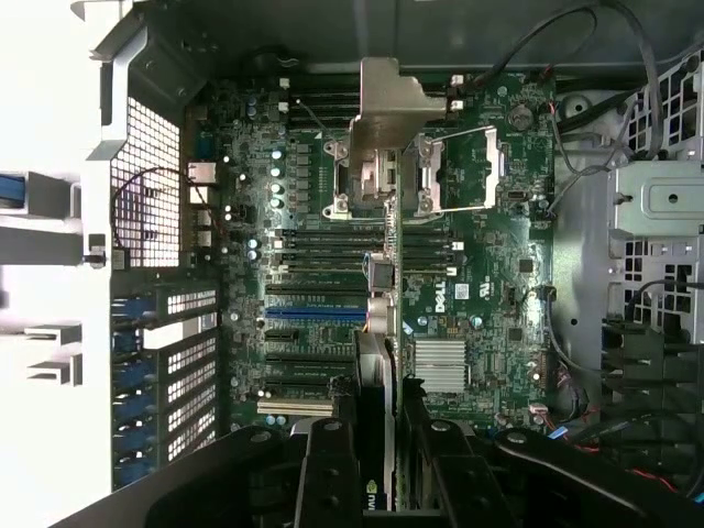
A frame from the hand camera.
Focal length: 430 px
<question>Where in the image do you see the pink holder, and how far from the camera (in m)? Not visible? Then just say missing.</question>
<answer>missing</answer>
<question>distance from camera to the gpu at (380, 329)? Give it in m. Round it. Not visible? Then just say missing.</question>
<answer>0.15 m</answer>
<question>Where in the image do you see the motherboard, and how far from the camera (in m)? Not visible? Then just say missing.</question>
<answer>(484, 275), 0.36 m</answer>
